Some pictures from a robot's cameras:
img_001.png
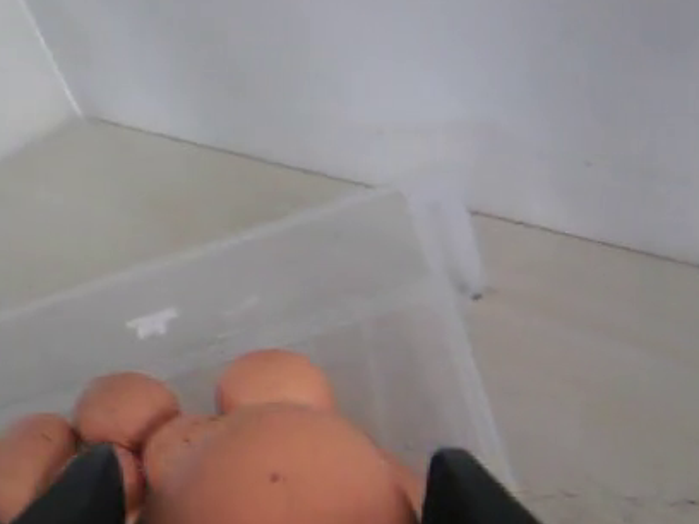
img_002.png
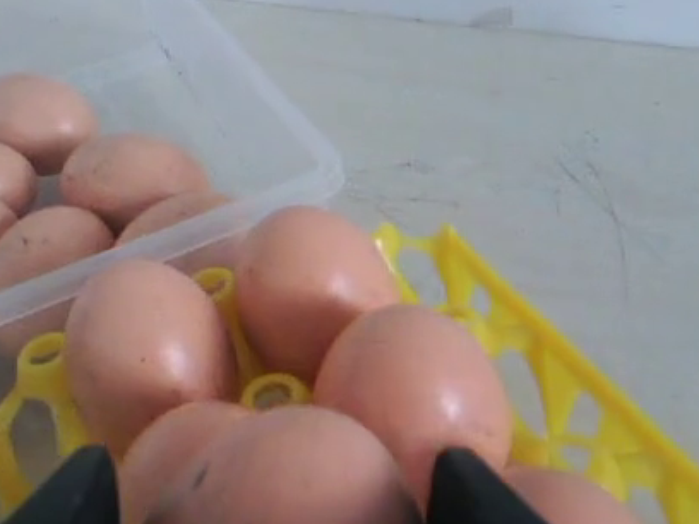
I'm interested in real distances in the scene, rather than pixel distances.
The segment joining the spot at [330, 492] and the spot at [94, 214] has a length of 21.5 centimetres.
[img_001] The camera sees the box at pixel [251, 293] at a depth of 44.7 centimetres.
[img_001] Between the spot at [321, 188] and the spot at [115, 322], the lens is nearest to the spot at [115, 322].
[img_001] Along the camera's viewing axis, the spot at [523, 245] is 47.0 centimetres out.
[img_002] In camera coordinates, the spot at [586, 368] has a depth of 21.6 centimetres.
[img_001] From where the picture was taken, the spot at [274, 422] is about 10.4 centimetres away.
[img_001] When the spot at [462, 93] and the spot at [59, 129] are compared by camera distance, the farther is the spot at [59, 129].
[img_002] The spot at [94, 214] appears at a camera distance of 29.2 centimetres.
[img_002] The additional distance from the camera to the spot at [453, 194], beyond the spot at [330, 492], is 23.4 centimetres.
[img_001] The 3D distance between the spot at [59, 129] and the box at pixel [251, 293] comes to 61.8 centimetres.
